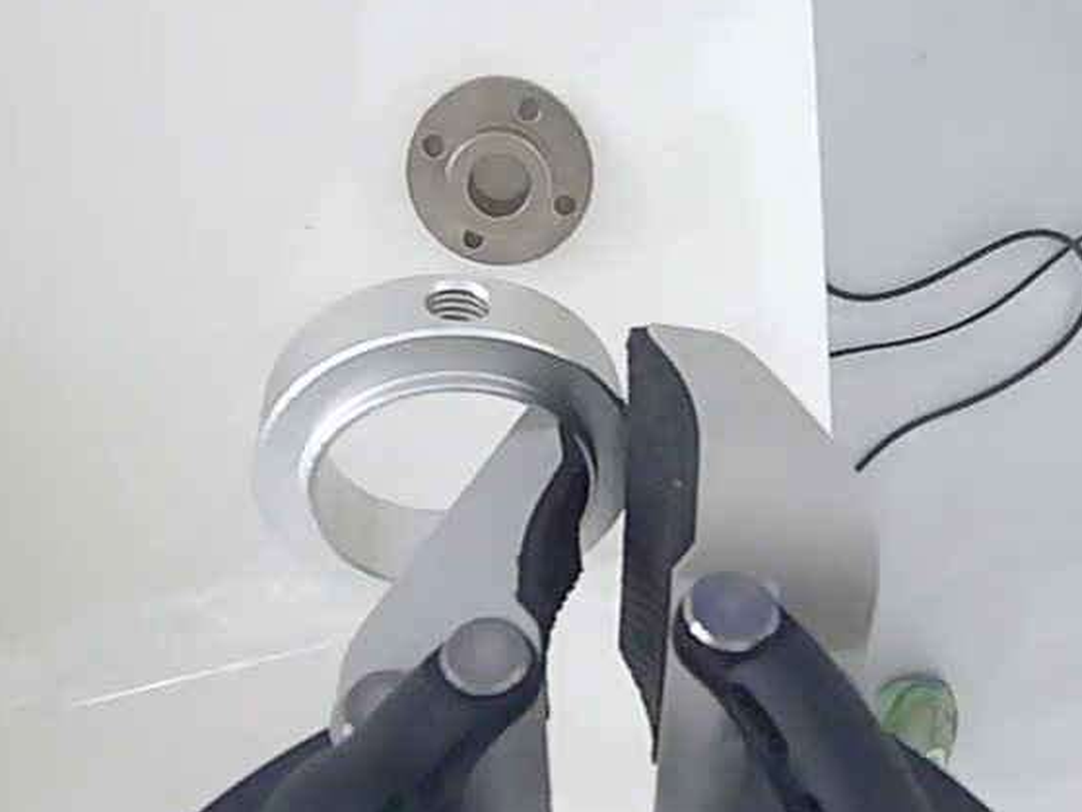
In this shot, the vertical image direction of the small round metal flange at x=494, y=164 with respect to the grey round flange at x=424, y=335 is up.
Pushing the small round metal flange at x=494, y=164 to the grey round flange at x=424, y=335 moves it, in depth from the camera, closer
